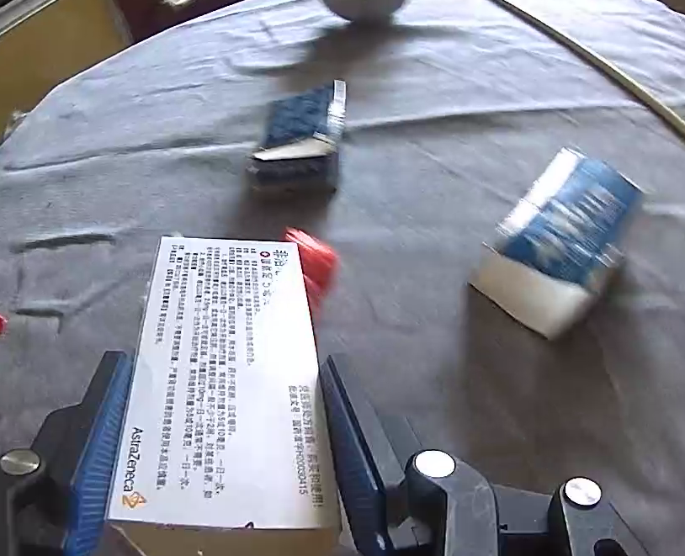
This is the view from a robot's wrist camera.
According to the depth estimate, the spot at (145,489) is 8.6 centimetres from the camera.
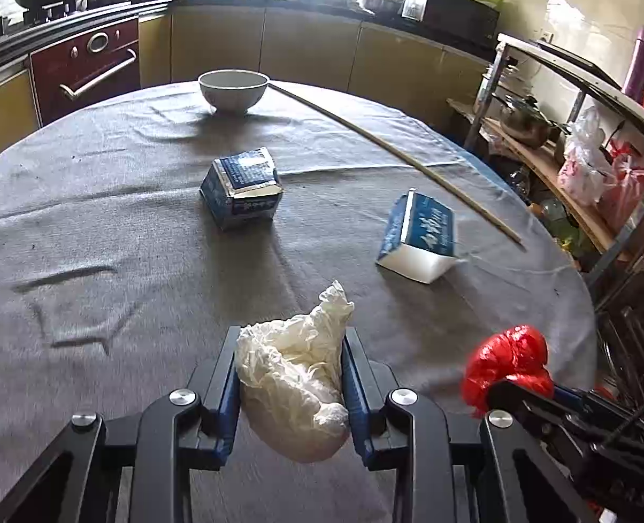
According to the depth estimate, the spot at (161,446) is 5.9 centimetres from the camera.
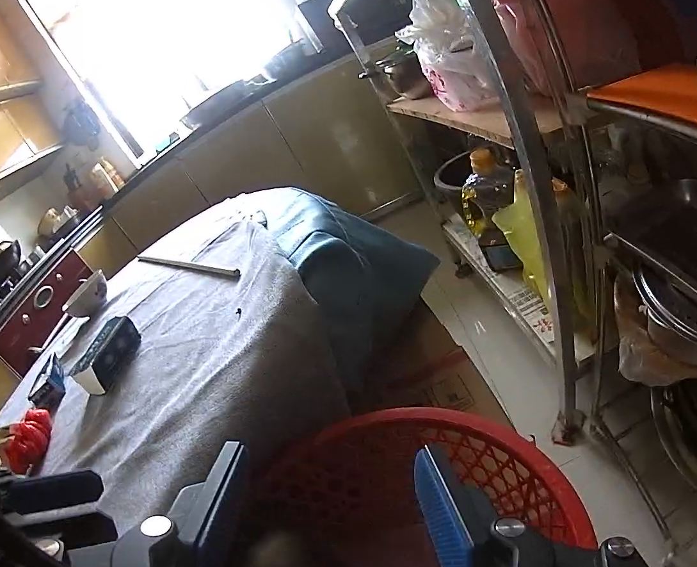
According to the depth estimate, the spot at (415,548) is 23.6 centimetres from the camera.
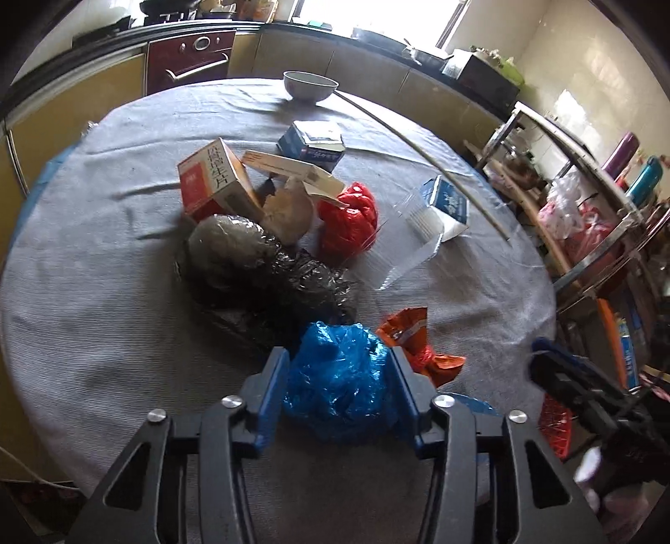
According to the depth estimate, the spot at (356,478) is 13.4 centimetres from the camera.
